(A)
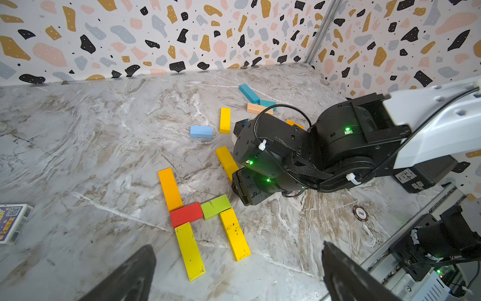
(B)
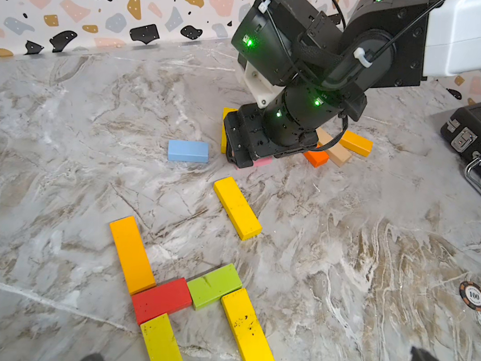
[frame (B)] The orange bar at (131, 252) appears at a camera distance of 36.3 cm.
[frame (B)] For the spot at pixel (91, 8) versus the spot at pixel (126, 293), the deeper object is the spot at pixel (91, 8).
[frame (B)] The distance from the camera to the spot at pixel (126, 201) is 41.7 cm.
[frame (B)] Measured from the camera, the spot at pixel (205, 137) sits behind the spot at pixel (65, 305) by 17.0 cm.
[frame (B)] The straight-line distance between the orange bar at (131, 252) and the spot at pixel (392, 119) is 54.1 cm.
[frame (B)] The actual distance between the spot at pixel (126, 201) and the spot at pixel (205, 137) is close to 15.7 cm.
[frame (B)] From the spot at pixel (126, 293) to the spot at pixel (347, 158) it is 38.7 cm.
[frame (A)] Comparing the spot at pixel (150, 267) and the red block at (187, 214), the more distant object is the red block at (187, 214).
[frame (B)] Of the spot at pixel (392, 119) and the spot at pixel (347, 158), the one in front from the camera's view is the spot at pixel (347, 158).
